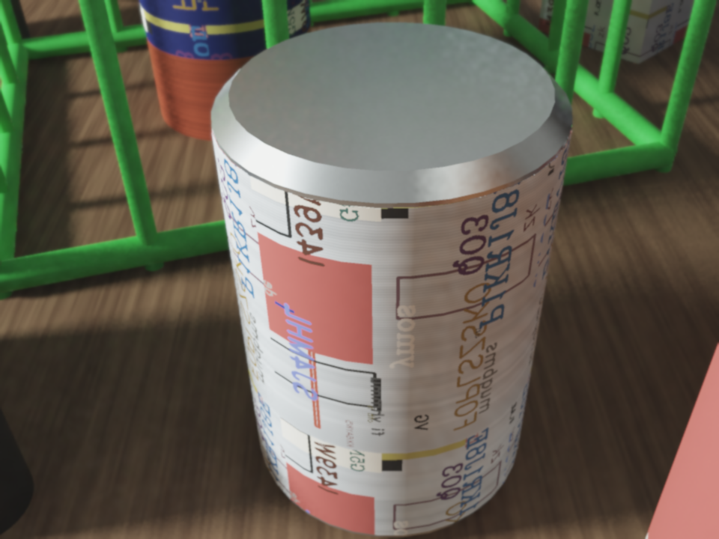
[request] i need the depth for the can at (390, 262)
Reply in plain English.
[reply] From the lens, the can at (390, 262) is about 143mm away.
[request] depth of pixel (505, 148)
Reply in plain English.
[reply] Pixel (505, 148) has a depth from the camera of 140mm.
[request] How far away does pixel (313, 515) sit from the point where this was shot? Reply in plain English.
[reply] Pixel (313, 515) appears at a camera distance of 204mm.
[request] depth from camera for pixel (706, 431)
Reply in plain English.
[reply] The distance between the lens and pixel (706, 431) is 122mm.
[request] How far away from the viewer does pixel (361, 290) sit? Reply in plain English.
[reply] Pixel (361, 290) is at a depth of 148mm.
